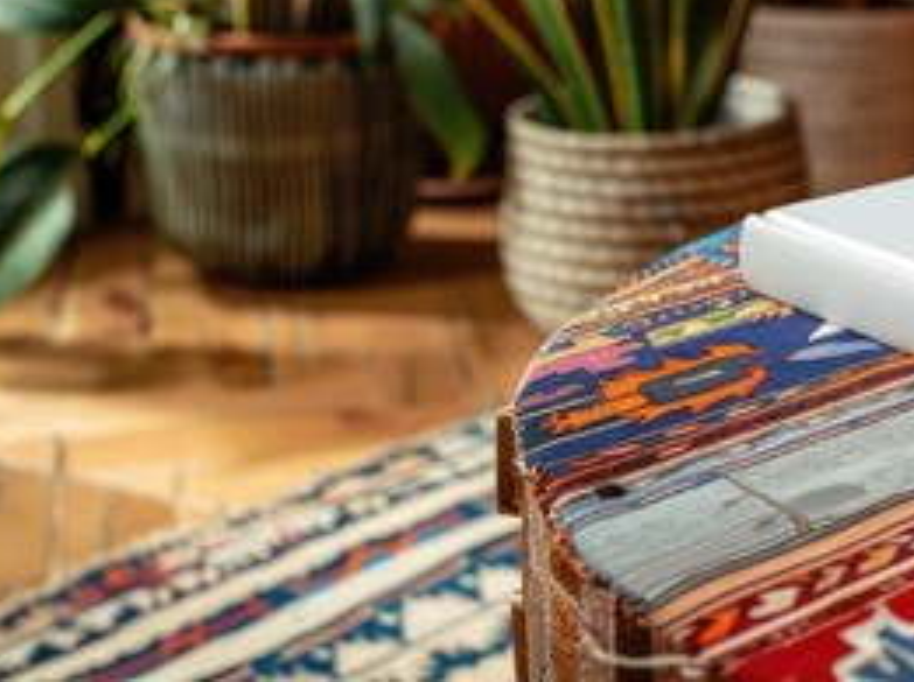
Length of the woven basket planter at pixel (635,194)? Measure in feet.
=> 0.8
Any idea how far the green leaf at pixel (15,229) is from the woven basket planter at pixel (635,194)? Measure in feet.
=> 1.5
